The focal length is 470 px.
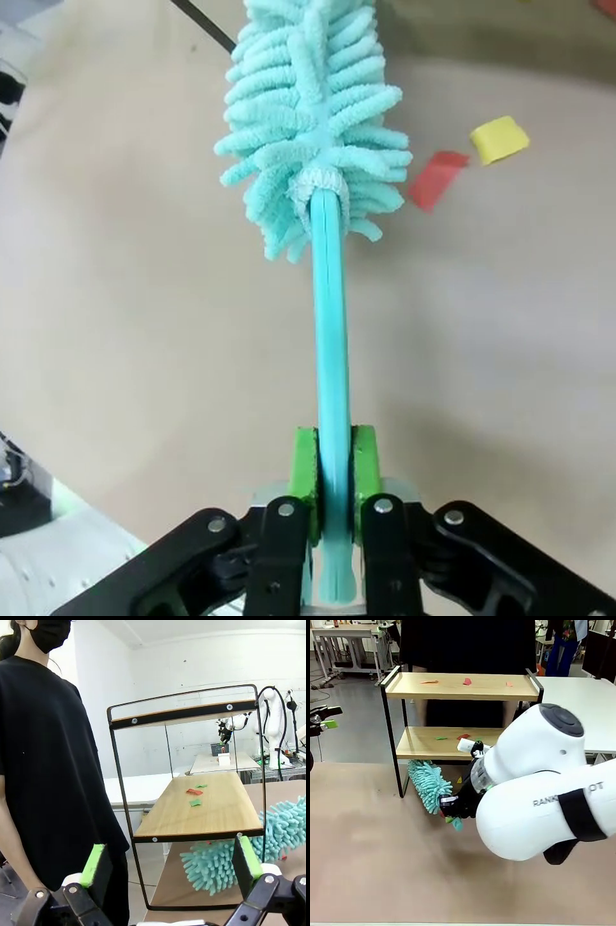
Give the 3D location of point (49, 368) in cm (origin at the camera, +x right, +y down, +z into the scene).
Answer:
(-28.0, 6.3, 45.3)

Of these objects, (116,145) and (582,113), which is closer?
(582,113)

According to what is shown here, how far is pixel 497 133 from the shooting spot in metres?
0.258

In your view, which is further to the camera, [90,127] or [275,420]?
[90,127]

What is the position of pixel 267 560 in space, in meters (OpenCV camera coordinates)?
(-0.008, 0.049, 0.082)

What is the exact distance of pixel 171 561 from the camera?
0.270 feet

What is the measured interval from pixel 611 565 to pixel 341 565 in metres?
0.204

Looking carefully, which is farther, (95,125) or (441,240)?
(95,125)

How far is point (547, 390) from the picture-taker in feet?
0.776

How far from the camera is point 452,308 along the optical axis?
267 millimetres

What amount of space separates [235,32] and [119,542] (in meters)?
0.631

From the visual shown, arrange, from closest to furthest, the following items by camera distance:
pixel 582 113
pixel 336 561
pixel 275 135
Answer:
pixel 336 561, pixel 275 135, pixel 582 113

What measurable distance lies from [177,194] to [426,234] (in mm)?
211

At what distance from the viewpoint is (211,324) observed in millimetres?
348

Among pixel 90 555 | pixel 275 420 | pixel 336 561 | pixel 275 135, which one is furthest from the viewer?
pixel 90 555

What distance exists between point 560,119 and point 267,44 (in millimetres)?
189

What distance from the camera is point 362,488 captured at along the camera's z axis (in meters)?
0.112

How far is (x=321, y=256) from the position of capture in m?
0.139

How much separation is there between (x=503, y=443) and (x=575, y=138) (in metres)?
0.185

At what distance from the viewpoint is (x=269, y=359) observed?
32.2 cm

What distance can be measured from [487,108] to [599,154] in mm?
76

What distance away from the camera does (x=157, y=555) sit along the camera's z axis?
0.083m

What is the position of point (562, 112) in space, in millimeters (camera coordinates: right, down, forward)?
(155, -120, 239)
